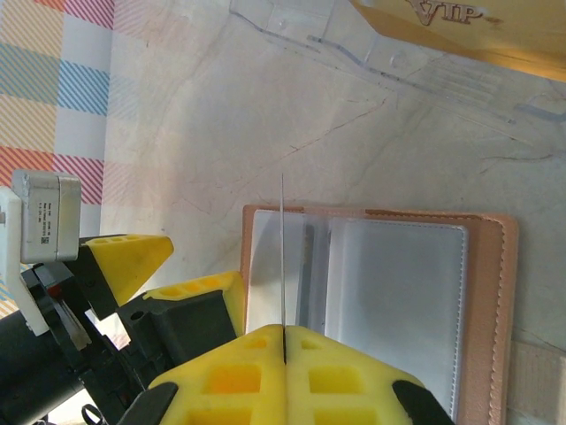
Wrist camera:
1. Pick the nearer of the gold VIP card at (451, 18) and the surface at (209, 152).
the gold VIP card at (451, 18)
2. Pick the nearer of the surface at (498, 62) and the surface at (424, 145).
the surface at (498, 62)
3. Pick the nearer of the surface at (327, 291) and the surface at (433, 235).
the surface at (433, 235)
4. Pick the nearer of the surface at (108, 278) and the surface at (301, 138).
the surface at (301, 138)
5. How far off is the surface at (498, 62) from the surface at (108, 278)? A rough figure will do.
~0.27 metres
